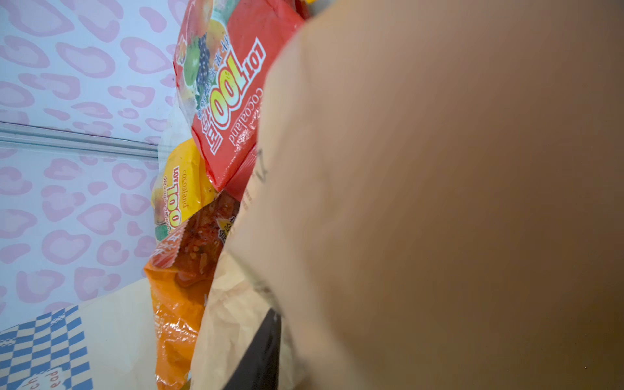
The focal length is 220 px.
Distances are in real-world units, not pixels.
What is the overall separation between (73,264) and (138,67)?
0.42 m

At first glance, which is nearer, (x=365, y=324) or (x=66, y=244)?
(x=365, y=324)

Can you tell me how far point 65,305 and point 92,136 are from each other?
0.36 metres

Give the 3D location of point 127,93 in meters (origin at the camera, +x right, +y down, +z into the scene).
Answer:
(-0.382, -0.201, 0.456)

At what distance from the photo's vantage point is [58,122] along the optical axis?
478 millimetres

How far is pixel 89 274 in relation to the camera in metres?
0.48

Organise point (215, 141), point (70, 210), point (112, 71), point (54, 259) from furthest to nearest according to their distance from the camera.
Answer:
1. point (70, 210)
2. point (54, 259)
3. point (112, 71)
4. point (215, 141)

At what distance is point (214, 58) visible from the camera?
15.1cm

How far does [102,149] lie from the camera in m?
0.55

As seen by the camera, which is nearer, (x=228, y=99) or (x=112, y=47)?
(x=228, y=99)

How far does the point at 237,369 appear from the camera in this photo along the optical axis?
0.06m

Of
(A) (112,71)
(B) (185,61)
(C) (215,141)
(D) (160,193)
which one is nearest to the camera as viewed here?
(C) (215,141)

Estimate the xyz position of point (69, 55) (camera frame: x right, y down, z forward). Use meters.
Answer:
(-0.404, -0.222, 0.366)

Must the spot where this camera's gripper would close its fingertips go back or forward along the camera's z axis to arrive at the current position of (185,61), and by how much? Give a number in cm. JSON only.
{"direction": "forward", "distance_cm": 9.5}

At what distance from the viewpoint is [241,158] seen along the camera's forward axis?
0.16 metres

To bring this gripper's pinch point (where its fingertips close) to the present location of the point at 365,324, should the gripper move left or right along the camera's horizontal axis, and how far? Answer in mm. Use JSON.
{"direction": "right", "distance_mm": 20}

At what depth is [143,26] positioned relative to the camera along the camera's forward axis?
0.35 m

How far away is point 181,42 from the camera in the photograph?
0.20 m

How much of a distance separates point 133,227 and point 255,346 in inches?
25.98

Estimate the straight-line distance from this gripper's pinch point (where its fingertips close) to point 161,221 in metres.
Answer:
0.25

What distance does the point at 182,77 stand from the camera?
197 millimetres

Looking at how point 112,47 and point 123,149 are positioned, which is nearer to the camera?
point 112,47

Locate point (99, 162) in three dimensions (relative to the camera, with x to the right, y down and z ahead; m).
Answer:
(-0.537, -0.081, 0.555)

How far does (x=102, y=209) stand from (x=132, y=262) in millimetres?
140

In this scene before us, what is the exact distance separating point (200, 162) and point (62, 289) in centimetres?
48.8

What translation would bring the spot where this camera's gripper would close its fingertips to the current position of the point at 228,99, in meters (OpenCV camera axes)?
(-0.054, -0.112, 0.054)

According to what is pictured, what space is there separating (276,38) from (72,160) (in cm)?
68.3
